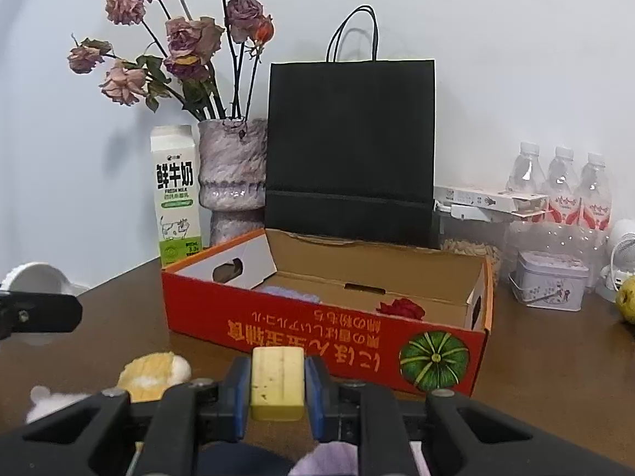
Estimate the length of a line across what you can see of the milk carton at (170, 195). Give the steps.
Actual span: about 7.1 cm
Edge pixels: (154, 196), (198, 194)
Apparent span = sqrt((198 - 154)^2 + (196 - 194)^2) = 44 px
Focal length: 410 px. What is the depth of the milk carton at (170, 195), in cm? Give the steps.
Depth = focal length * actual span / apparent span = 410 * 7.1 / 44 = 66.2 cm
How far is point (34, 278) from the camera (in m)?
0.169
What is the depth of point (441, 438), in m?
0.074
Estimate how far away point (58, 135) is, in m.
0.901
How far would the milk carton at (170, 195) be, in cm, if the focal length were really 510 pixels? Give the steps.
Depth = focal length * actual span / apparent span = 510 * 7.1 / 44 = 82.3 cm
